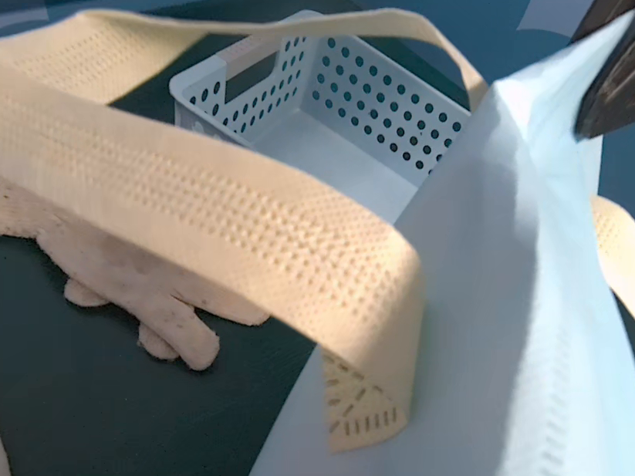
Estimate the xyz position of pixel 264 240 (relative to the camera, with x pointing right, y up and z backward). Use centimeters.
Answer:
(-0.8, -0.1, -8.1)

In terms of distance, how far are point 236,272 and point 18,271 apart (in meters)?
0.300

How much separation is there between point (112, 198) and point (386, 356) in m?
0.050

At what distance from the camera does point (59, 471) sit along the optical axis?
259 millimetres

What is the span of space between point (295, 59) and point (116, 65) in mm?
354

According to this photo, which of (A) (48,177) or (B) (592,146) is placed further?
(B) (592,146)

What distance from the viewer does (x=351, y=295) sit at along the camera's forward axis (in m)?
0.080

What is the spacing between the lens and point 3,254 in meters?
0.337

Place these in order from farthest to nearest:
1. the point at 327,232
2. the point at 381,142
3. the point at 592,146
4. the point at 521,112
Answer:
the point at 381,142, the point at 592,146, the point at 521,112, the point at 327,232

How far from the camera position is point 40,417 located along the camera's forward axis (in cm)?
27.5

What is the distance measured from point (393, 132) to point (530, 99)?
0.394 metres

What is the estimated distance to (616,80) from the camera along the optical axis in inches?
5.97

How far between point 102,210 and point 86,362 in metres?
0.245

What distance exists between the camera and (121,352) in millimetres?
314

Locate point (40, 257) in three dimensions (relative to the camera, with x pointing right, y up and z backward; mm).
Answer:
(-170, -15, -343)

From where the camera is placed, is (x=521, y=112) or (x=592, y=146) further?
(x=592, y=146)

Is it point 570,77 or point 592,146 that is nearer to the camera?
point 570,77

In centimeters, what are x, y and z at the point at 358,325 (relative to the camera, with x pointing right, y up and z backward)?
(0.7, -1.3, -8.0)

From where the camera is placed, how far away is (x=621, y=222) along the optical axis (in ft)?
0.478

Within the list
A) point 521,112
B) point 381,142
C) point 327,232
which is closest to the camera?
point 327,232

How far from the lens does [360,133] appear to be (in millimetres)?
530

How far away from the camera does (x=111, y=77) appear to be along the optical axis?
161mm
